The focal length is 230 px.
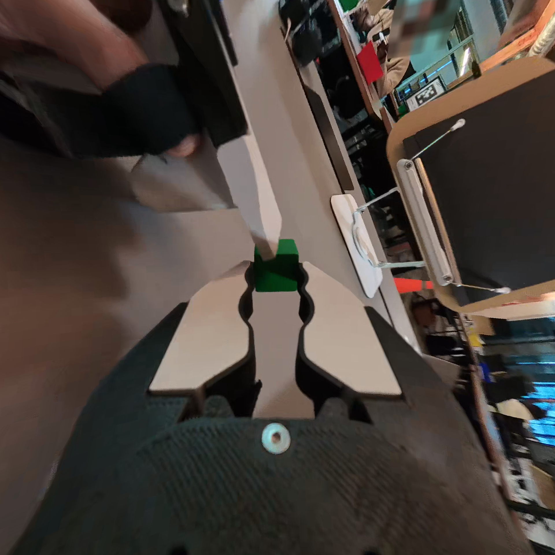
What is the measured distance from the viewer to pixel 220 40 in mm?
76

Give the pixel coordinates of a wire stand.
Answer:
(357,240)

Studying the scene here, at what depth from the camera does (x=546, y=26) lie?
3321mm

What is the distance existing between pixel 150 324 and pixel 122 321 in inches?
0.64

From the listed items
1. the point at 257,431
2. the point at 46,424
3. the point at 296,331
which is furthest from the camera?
the point at 296,331

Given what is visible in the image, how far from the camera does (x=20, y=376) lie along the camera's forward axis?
105 millimetres

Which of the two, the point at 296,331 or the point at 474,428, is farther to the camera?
the point at 474,428

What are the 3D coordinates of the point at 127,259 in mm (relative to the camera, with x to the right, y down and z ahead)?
(-98, -12, 152)

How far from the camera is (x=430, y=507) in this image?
4.2 cm

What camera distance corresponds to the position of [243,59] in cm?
34.2

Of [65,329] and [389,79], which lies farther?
[389,79]

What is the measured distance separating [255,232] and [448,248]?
0.39 metres

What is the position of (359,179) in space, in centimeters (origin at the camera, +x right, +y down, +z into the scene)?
(81.9, -98.3, 232.6)

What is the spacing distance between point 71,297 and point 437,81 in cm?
301.3

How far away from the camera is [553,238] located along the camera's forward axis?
351 millimetres

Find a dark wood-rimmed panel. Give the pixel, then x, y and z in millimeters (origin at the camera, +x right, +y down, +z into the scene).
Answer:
[480, 180], at (308, -147, 353)

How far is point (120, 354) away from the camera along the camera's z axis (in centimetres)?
13.6

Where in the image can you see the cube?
[277,277]

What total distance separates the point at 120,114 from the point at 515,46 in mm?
7070

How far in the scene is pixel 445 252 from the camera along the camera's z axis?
377 millimetres
